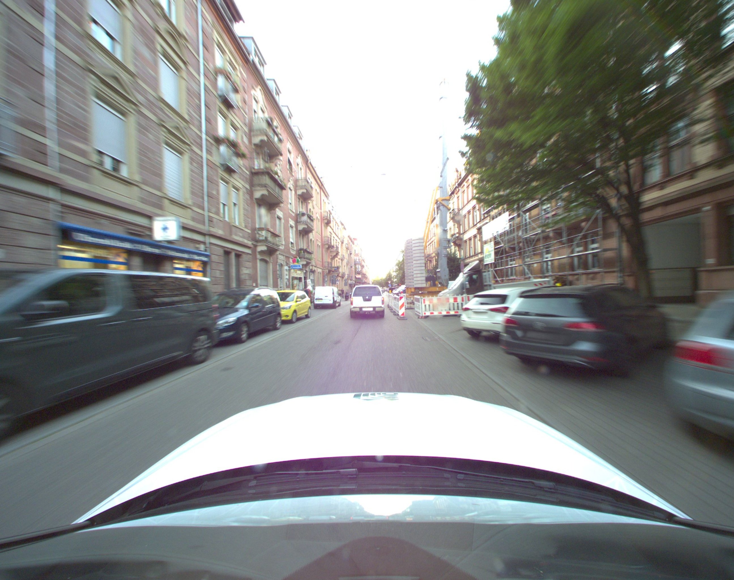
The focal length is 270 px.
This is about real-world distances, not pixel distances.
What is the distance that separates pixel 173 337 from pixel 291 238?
21.1 m

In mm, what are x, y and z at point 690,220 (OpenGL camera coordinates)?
(14324, 3014, -12369)

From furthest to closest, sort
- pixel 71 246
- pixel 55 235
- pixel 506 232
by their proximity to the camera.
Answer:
pixel 506 232 → pixel 71 246 → pixel 55 235

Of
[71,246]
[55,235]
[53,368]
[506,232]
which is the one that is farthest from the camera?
[506,232]

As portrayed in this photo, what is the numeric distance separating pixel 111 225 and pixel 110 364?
656 centimetres

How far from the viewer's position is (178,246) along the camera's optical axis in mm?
10844

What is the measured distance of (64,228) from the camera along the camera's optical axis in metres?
6.76

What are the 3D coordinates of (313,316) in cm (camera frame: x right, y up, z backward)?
(-349, -161, -1618)

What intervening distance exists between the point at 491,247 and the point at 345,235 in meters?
41.0

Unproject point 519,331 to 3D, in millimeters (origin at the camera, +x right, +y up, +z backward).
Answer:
(2601, -751, -4850)

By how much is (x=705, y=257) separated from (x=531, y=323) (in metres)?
11.3

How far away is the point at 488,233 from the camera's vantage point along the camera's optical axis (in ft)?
91.1

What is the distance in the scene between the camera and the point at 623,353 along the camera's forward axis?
4.22m

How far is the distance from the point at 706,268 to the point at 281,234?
23647mm

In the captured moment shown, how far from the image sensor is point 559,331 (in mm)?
4378

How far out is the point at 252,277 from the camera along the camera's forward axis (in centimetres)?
1668

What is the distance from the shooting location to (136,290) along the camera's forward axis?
609 cm

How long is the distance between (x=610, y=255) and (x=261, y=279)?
20.5 m

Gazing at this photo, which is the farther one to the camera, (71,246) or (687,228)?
(687,228)

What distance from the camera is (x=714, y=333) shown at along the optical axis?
7.49ft

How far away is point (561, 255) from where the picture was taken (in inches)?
712

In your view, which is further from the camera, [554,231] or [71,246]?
[554,231]
